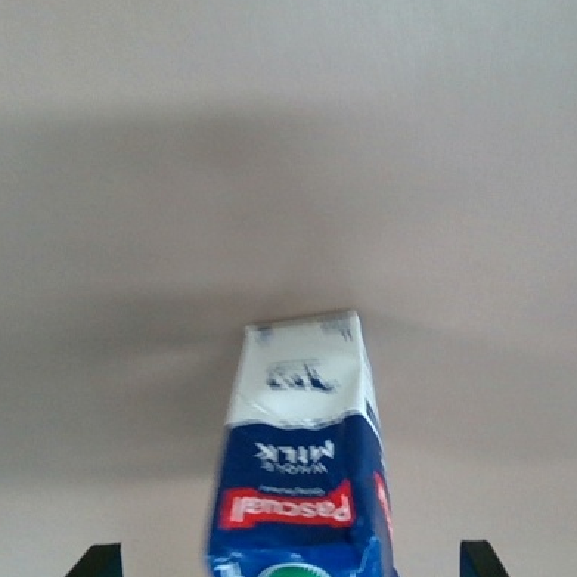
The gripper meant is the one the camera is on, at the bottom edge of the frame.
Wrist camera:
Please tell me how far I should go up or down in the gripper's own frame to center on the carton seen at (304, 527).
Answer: down by 2.1cm
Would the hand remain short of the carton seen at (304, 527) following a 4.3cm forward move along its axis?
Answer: yes
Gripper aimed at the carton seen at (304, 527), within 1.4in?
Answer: yes
